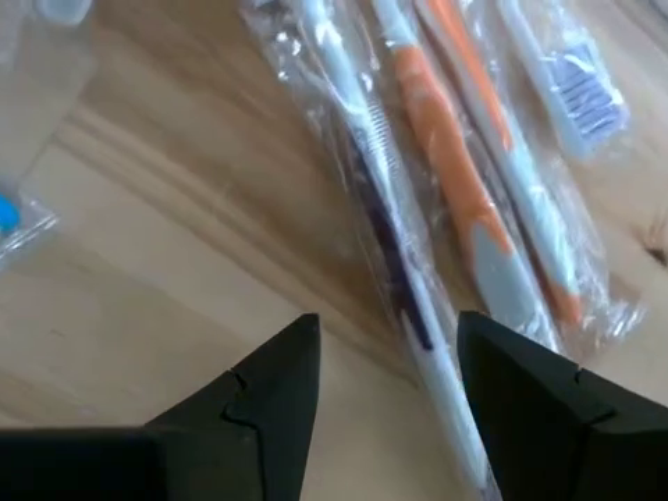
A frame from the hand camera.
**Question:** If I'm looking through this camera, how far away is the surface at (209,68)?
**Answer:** 11 centimeters

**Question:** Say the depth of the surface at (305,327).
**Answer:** 9 centimeters

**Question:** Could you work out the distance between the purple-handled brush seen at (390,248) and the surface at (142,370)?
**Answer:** 7 centimeters

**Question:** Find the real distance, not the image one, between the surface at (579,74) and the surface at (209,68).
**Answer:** 11 centimeters

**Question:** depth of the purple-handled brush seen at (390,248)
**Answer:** 12 centimeters

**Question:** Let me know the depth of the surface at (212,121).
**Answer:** 12 centimeters

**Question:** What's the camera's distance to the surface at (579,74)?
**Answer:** 13 centimeters

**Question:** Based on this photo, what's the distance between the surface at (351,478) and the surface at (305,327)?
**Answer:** 7 centimeters

